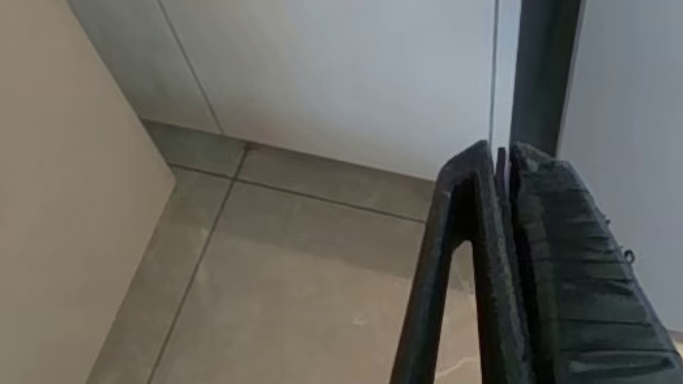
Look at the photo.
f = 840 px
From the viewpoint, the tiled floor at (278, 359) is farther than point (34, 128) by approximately 0.191 m.
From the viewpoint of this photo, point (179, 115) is 0.954 m away.
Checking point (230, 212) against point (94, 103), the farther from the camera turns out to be point (230, 212).
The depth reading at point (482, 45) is 0.669 m.
